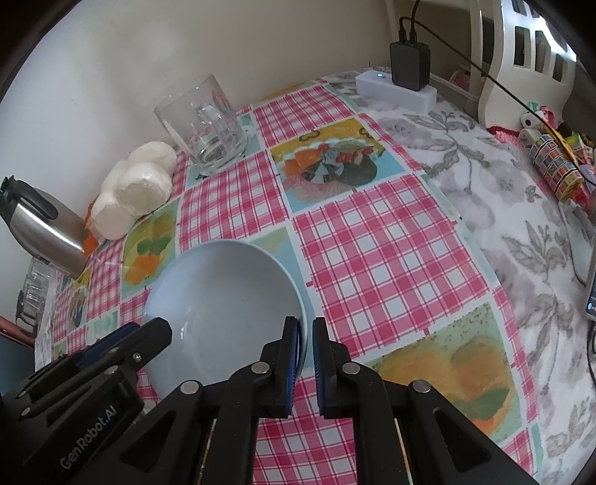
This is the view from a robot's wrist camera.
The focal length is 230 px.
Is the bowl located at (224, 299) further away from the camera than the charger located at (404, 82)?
nope

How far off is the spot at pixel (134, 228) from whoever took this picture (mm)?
approximately 271 mm

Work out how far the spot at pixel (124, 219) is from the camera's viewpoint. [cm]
approximately 25.4 cm

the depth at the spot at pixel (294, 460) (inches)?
approximately 4.6 in

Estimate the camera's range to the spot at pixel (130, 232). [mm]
approximately 272 mm

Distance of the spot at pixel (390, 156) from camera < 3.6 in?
nope

